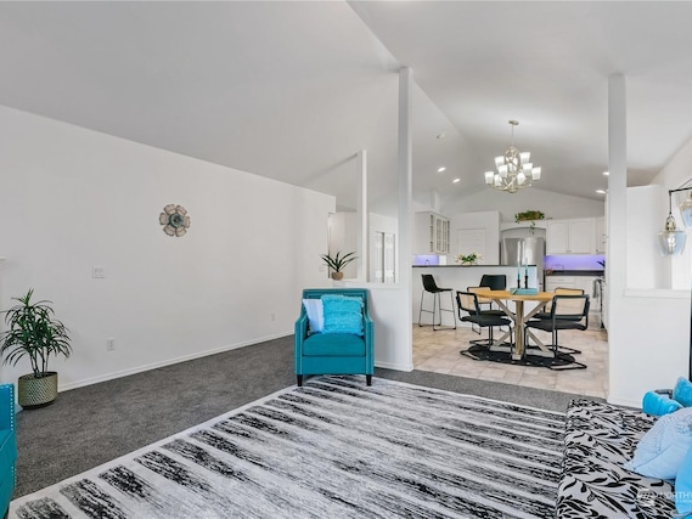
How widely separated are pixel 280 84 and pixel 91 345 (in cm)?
329

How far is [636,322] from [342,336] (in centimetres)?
250

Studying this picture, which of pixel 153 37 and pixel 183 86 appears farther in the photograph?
pixel 183 86

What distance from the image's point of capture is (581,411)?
195cm

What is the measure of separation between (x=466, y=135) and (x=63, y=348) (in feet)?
20.0

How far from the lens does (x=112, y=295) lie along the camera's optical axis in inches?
151

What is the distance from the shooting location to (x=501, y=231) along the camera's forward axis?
9.92 meters

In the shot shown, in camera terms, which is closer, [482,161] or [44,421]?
[44,421]

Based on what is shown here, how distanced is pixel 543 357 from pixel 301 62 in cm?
439

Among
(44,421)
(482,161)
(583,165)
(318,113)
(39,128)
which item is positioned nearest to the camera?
(44,421)

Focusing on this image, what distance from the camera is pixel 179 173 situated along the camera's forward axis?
14.7ft

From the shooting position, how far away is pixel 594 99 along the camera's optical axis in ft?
12.0

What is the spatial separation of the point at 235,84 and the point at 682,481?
13.2 feet

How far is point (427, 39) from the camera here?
3.21 m

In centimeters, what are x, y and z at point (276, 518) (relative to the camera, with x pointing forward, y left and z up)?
(169, 32, -120)

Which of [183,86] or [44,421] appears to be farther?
[183,86]

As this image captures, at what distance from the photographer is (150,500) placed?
181 centimetres

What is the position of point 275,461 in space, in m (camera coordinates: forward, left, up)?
(2.17, 0.42, -1.20)

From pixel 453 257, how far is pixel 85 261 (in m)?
8.49

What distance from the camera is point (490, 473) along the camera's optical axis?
2.06 meters

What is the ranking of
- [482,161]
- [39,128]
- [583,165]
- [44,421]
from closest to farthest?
[44,421]
[39,128]
[583,165]
[482,161]

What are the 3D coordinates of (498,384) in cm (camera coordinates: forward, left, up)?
(359, -147, -122)

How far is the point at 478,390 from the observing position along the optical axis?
3.41 metres
